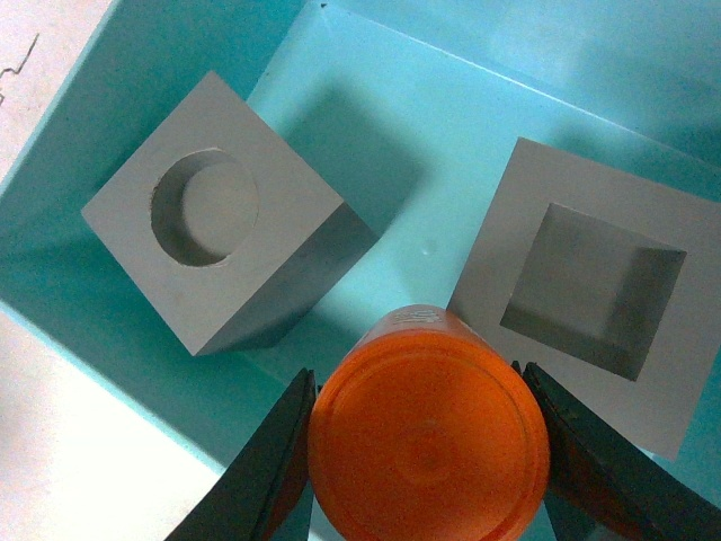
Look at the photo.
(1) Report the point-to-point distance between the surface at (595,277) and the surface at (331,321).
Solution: 13.9 cm
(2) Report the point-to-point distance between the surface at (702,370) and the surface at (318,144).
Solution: 21.7 cm
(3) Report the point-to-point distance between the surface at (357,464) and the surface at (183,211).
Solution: 16.2 cm
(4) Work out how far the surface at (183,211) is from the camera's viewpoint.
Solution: 20.7 cm
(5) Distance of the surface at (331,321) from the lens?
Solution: 25.6 cm
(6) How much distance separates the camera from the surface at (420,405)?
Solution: 8.2 cm
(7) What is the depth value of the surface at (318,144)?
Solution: 27.2 cm
